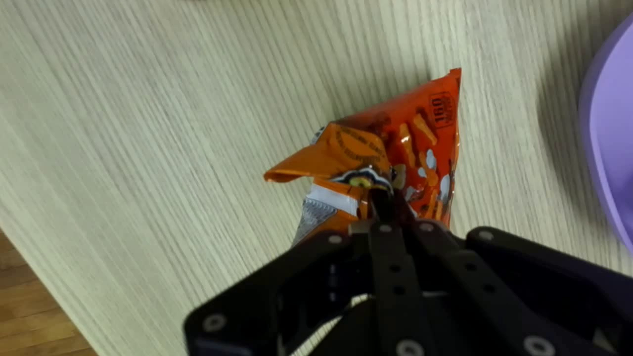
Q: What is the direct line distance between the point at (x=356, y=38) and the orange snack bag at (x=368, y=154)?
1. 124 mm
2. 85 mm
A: 2.
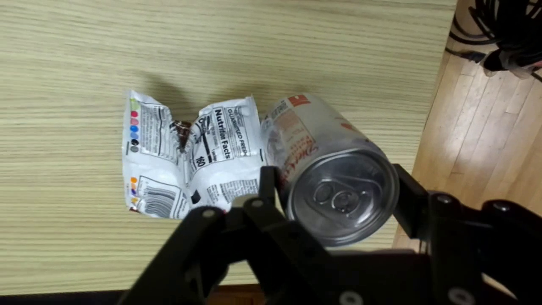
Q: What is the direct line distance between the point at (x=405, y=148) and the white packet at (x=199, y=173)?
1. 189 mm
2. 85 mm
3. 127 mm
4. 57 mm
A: 1.
